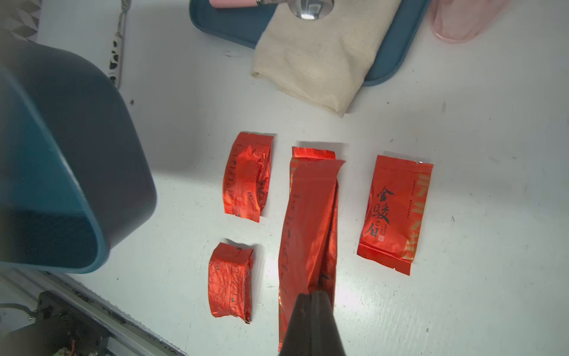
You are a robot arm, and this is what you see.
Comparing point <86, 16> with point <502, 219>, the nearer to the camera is point <502, 219>.
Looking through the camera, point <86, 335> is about 34.6 cm away.
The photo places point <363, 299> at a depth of 21.7 cm.
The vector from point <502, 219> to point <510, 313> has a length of 8.0 cm.
